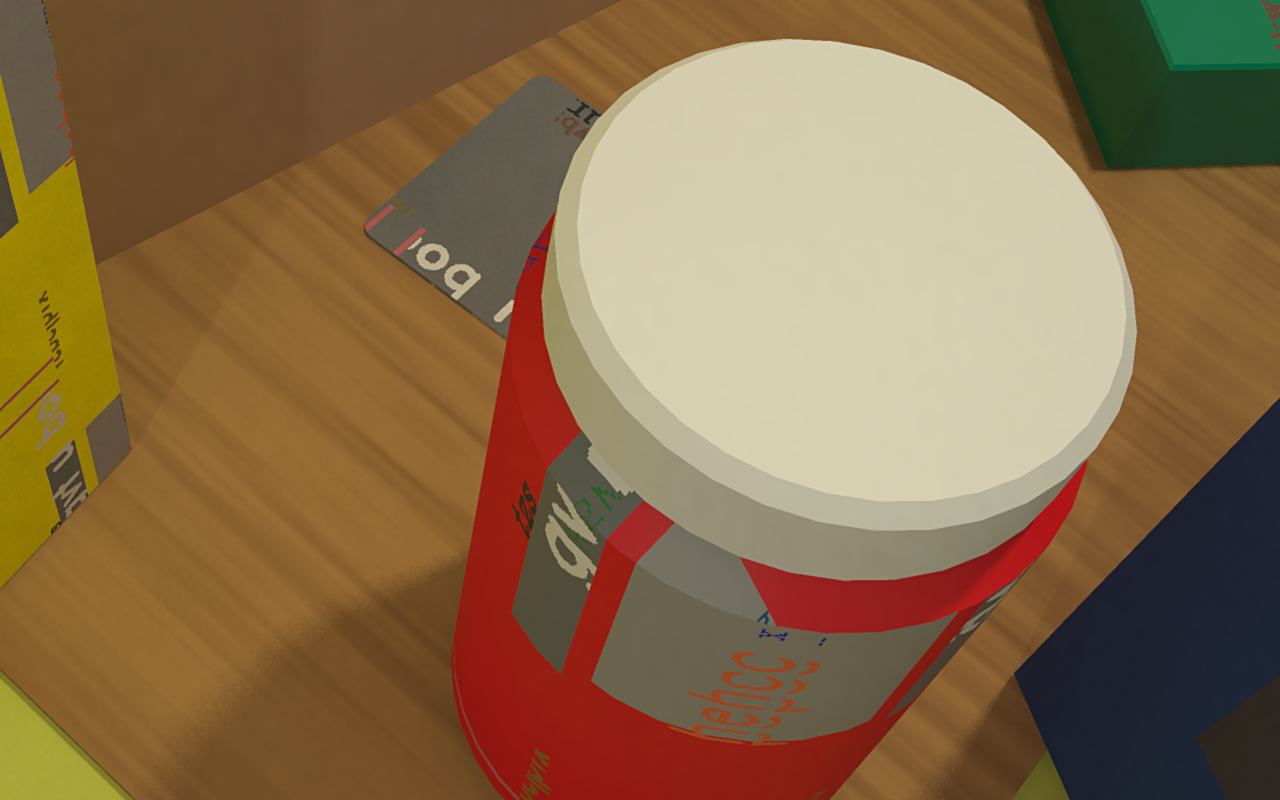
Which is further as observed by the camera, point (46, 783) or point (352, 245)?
point (352, 245)

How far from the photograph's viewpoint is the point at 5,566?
25.1 centimetres

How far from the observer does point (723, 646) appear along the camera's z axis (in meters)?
0.171

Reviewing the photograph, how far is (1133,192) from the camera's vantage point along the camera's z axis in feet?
1.110

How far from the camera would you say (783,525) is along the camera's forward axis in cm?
15.3

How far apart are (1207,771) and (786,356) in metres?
0.111

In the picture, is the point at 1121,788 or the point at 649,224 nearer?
the point at 649,224

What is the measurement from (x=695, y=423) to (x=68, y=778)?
139mm

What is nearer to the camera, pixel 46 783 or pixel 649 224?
pixel 649 224

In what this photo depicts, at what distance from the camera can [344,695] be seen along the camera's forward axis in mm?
255

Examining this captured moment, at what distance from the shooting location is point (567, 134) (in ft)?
1.049

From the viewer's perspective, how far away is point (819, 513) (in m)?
0.151

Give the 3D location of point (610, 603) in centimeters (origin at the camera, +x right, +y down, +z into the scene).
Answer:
(-0.3, 2.2, 17.6)

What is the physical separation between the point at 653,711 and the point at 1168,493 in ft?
0.483

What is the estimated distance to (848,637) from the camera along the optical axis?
0.167 metres

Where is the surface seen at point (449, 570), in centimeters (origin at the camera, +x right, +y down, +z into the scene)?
(-3.1, 2.8, 26.9)

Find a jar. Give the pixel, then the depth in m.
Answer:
[776, 423], 0.153 m

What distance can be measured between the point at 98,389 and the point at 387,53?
0.291 feet
